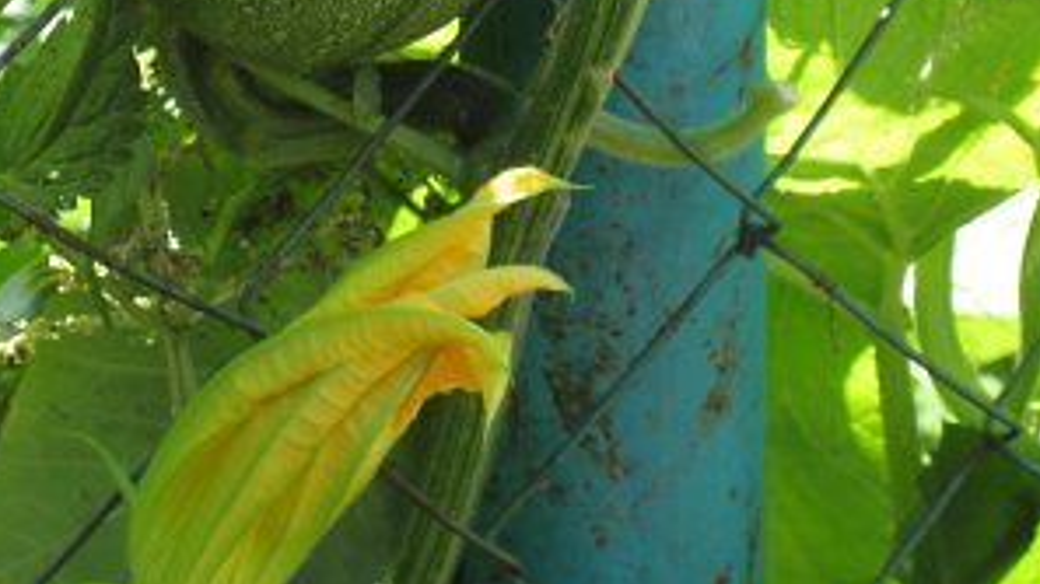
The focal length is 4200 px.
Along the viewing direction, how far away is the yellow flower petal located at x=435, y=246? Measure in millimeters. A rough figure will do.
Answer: 782 mm
